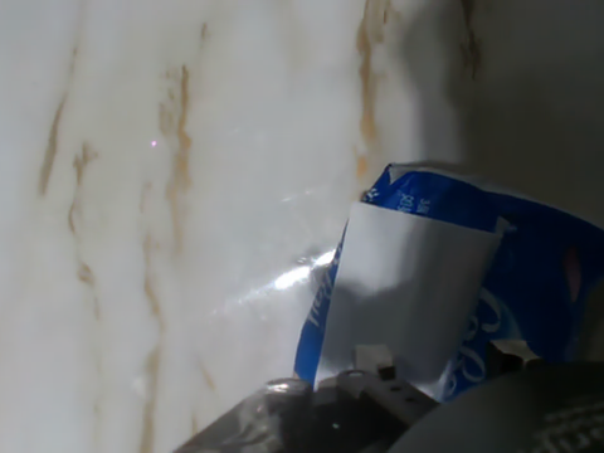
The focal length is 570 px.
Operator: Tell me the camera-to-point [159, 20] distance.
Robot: It's 27.3 centimeters away.
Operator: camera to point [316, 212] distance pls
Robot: 26.8 centimeters, roughly.
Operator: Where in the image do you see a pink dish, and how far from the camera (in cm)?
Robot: I can't tell, because I don't see any pink dish.
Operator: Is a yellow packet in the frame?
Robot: no
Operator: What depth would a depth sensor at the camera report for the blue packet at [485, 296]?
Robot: It's 21.8 centimeters away.
